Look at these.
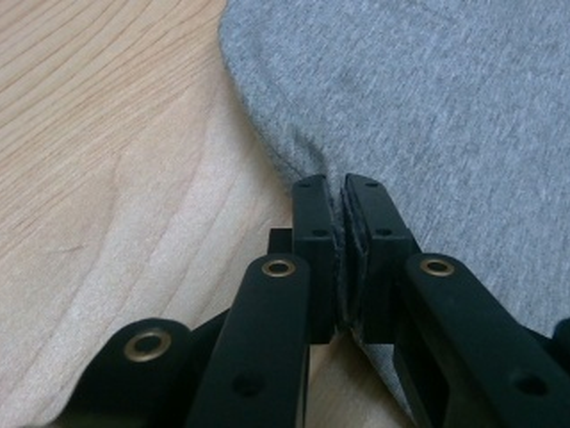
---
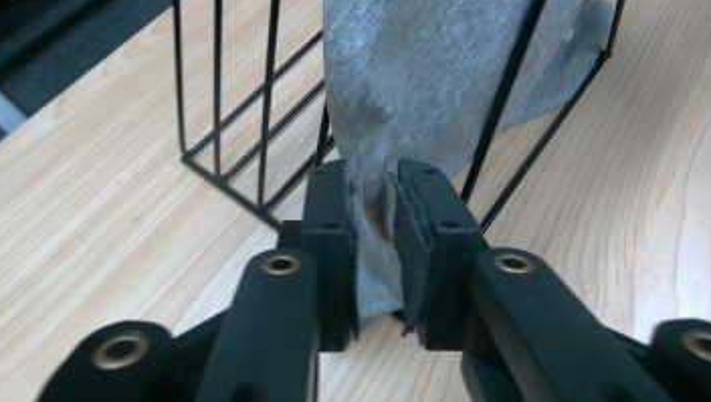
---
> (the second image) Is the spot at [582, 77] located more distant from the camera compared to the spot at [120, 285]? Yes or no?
yes
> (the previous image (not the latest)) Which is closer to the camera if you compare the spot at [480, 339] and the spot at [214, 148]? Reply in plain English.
Checking the spot at [480, 339] against the spot at [214, 148], the one with less depth is the spot at [480, 339].
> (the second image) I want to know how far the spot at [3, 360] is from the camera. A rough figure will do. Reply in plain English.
The camera sees the spot at [3, 360] at a depth of 199 mm.
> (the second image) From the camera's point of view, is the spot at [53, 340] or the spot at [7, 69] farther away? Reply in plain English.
When the spot at [7, 69] and the spot at [53, 340] are compared by camera distance, the farther is the spot at [7, 69].
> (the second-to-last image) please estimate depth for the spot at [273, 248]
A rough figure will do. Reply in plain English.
The spot at [273, 248] lies at roughly 87 mm from the camera.
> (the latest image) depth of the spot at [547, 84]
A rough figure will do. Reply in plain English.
The distance from the camera to the spot at [547, 84] is 242 mm.
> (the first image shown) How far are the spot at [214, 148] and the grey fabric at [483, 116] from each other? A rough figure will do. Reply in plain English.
Going straight from the spot at [214, 148] to the grey fabric at [483, 116] covers 84 mm.
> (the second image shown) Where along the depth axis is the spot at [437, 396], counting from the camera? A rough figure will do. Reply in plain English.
From the lens, the spot at [437, 396] is about 173 mm away.
